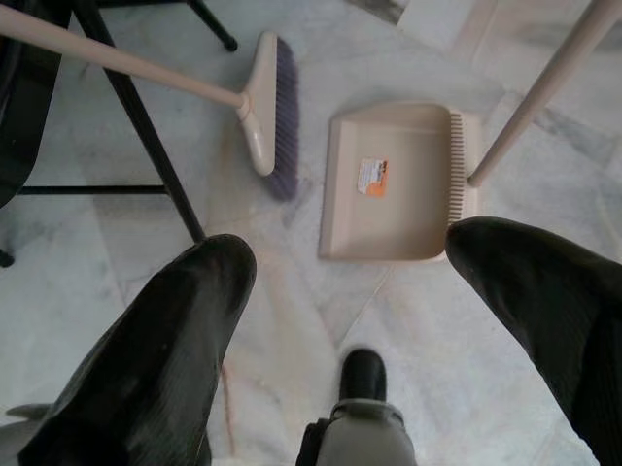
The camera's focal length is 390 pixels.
how far away is the beige plastic dustpan at column 389, row 181 from the surface at column 261, row 133
No need to be exact. -> Approx. 22 cm
Give me the depth of the beige plastic dustpan at column 389, row 181. No need to be exact. -> Approx. 66 cm
How far away from the viewer does the surface at column 422, row 358 sit? No need to be exact. -> Approx. 62 cm
Of the surface at column 261, row 133 and the surface at column 277, row 123, which one is farther from the camera? -> The surface at column 277, row 123
how far between the surface at column 273, row 211 and the surface at column 422, row 358
No need to be exact. -> Approx. 35 cm
Which is closer: the surface at column 530, row 252, the surface at column 289, row 304? -> The surface at column 530, row 252
